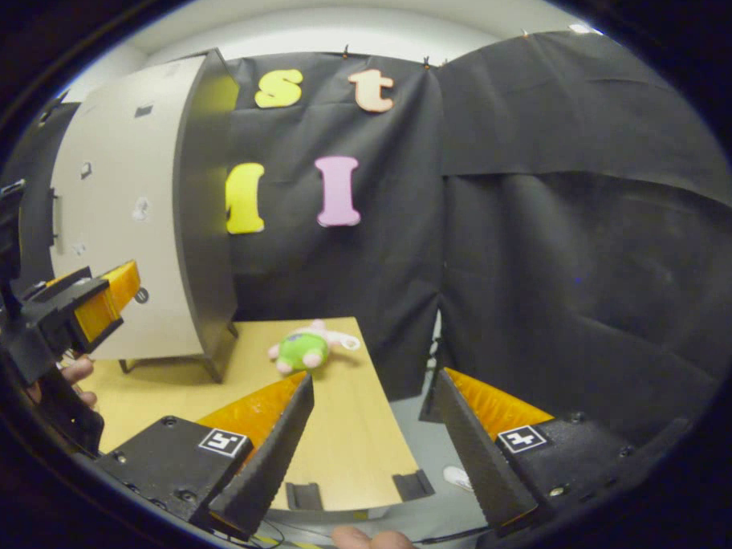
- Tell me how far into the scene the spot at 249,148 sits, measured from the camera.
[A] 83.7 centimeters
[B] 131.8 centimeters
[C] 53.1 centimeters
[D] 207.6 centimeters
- [A] 83.7 centimeters
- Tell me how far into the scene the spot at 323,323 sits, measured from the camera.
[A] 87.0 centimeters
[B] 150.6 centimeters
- [A] 87.0 centimeters
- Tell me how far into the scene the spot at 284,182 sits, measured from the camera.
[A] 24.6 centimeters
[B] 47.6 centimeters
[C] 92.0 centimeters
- [C] 92.0 centimeters
